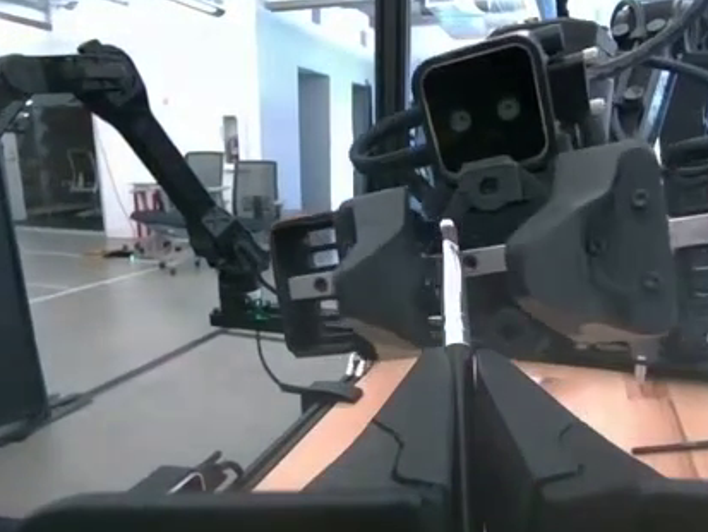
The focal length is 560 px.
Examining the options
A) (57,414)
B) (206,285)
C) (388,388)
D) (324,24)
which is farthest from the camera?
(324,24)

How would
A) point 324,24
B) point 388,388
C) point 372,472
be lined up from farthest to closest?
point 324,24 > point 388,388 > point 372,472

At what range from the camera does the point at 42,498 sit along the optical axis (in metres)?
1.80

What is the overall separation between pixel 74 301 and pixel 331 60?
10.018 feet

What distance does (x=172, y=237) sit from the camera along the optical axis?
17.075 ft

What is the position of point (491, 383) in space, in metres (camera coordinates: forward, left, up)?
(0.087, -0.022, -0.019)

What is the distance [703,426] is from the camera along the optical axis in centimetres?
50.1

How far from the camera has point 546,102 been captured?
0.19m

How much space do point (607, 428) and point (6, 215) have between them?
2.33 metres

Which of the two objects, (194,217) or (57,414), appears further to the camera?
(57,414)

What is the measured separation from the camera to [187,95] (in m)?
5.22

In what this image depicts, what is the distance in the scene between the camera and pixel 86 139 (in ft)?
17.32

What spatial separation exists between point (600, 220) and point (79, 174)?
5830 mm

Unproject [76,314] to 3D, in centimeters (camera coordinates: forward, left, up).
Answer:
(370.6, 176.1, -31.5)

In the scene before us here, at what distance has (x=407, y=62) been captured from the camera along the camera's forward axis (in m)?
0.67

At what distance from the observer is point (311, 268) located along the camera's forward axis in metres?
0.23

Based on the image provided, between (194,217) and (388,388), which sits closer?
(388,388)

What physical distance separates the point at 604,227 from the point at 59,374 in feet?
9.98

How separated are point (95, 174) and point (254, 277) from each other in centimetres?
510.8

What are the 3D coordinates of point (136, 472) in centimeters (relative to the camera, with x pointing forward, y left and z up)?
(191.9, 72.8, -69.6)

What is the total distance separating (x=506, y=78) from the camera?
0.20m

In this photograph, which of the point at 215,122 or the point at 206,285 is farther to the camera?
the point at 215,122

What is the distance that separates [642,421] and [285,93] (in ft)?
16.99
